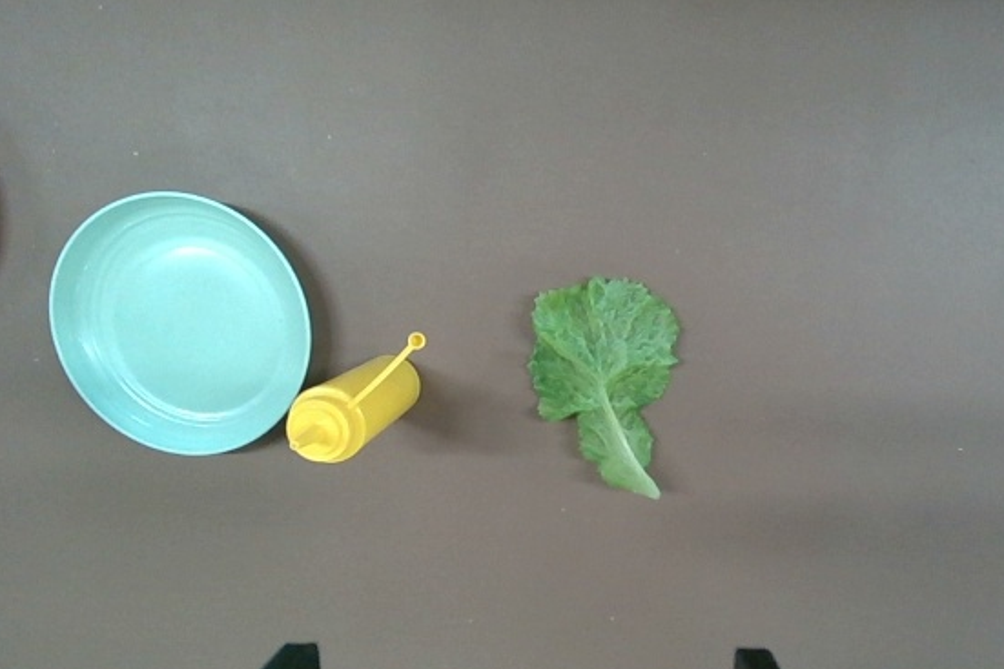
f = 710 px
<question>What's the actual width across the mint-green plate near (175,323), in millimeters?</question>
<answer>200 millimeters</answer>
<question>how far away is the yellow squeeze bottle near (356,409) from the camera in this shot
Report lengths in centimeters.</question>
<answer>41.8 centimeters</answer>
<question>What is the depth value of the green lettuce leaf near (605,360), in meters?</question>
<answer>0.530 meters</answer>
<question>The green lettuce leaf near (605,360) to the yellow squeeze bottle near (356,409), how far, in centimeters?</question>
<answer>19.2 centimeters</answer>
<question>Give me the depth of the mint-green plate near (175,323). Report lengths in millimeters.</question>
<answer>546 millimeters</answer>
